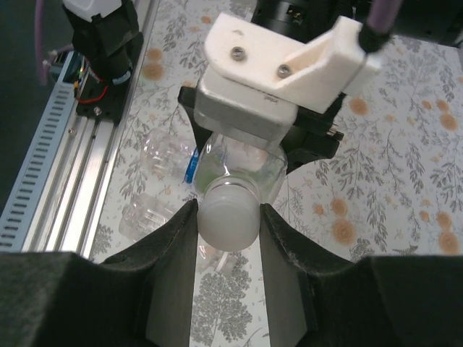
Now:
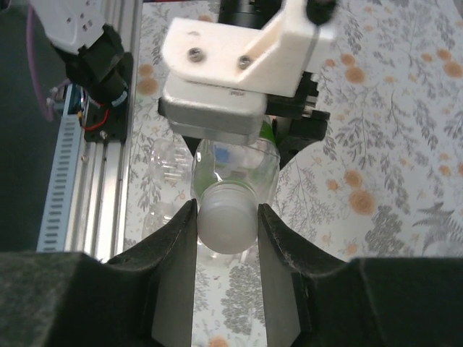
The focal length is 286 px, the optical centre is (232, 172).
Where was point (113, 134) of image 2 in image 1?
[108, 112]
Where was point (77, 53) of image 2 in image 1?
[90, 20]
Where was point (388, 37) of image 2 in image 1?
[395, 76]
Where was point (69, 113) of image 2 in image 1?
[65, 80]
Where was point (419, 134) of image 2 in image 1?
[408, 176]
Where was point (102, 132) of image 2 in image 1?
[96, 108]
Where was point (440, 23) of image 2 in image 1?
[444, 75]
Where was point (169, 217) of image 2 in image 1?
[152, 211]
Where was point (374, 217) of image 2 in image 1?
[352, 249]
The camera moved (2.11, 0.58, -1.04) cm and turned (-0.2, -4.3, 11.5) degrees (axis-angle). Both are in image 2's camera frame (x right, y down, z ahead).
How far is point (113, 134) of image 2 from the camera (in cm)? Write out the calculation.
Same point in image 1: (108, 112)
Lens distortion: small
Corrected for the turn = (108, 112) rotated by (0.2, 4.3, -11.5) degrees = (123, 136)
Disparity in x = 123 - 113 = 10 px
Pixels from centre = 123 - 232 = -109 px
Depth = (focal length * move right - pixels from centre * move ahead) / disparity = (286 * 2.11 - (-109) * (-1.04)) / 10 = (603.46 - 113.36) / 10 = 490.1 / 10 = 49.0 cm
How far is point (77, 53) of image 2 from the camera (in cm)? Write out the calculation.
Same point in image 1: (90, 20)
Lens distortion: small
Corrected for the turn = (90, 20) rotated by (0.2, 4.3, -11.5) degrees = (89, 53)
Disparity in x = 89 - 77 = 12 px
Pixels from centre = 89 - 232 = -143 px
Depth = (focal length * move right - pixels from centre * move ahead) / disparity = (286 * 2.11 - (-143) * (-1.04)) / 12 = (603.46 - 148.72) / 12 = 454.74 / 12 = 37.9 cm
